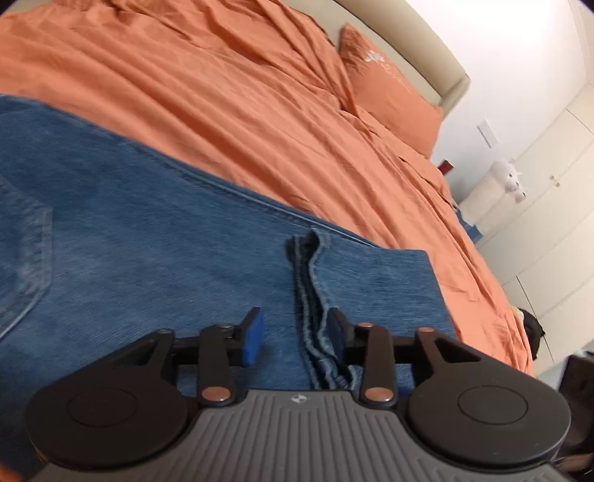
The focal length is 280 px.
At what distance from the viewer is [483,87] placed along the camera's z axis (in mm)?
1238

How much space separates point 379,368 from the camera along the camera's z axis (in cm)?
7.1

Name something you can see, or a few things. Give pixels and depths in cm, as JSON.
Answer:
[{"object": "beige headboard", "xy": [427, 56], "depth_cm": 100.9}, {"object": "orange duvet", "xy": [241, 93], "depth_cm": 42.2}, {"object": "orange pillow", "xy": [390, 96], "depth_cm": 91.9}, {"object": "white plush toy", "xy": [509, 182], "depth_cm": 138.7}]

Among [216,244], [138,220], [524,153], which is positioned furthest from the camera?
[524,153]

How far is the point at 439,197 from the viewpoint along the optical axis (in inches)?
38.12

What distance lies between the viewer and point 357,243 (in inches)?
11.88

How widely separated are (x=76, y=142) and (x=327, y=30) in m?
1.06

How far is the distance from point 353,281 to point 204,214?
148mm

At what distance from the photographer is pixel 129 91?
22.5 cm

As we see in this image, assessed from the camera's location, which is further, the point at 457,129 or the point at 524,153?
the point at 524,153

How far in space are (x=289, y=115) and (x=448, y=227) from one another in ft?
1.68

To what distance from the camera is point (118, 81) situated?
0.22 meters

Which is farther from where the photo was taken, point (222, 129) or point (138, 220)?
point (222, 129)

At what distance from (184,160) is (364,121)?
713 mm

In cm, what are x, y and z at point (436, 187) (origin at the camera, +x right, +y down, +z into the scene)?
(57.1, -24.6, 99.9)

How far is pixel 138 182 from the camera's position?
0.19m

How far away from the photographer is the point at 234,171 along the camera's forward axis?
0.917 ft

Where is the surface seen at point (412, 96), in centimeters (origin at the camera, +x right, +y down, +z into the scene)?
(50.7, -65.8, 99.1)
